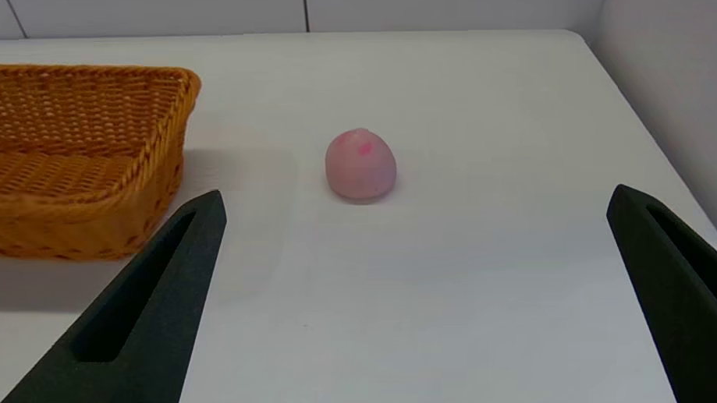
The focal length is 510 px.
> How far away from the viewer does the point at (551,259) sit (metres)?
0.372 m
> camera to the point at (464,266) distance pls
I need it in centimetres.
36.9 cm
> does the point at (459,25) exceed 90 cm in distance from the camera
Nope
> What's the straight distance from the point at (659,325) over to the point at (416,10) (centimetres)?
62.3 cm
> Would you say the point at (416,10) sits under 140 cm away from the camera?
Yep
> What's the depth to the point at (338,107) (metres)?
0.539 m
